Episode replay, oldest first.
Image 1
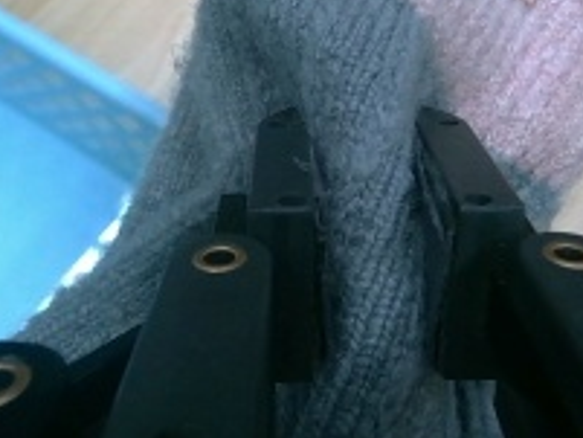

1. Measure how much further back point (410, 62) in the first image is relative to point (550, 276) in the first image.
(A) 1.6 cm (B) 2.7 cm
B
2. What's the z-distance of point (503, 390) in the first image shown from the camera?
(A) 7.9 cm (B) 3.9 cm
A
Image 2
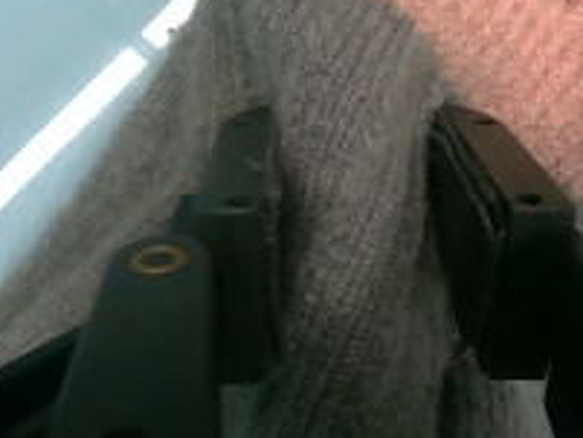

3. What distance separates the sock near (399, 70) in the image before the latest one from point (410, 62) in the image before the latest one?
0.3 cm
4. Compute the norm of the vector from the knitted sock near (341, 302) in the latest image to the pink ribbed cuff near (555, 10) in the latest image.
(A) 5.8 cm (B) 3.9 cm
A
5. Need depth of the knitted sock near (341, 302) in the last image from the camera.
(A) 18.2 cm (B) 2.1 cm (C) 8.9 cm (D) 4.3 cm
C
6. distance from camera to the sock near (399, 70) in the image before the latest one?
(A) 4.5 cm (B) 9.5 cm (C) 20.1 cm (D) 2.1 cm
B
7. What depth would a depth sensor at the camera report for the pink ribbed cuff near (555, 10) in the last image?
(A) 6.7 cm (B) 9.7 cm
B
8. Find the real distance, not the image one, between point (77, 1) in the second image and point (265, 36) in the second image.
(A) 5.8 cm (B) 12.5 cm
A
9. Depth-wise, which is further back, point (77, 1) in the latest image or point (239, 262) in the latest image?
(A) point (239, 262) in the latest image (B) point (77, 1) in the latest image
B
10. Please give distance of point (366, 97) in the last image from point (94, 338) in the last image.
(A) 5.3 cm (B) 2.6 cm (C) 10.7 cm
A
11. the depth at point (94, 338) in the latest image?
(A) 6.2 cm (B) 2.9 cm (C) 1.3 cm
A
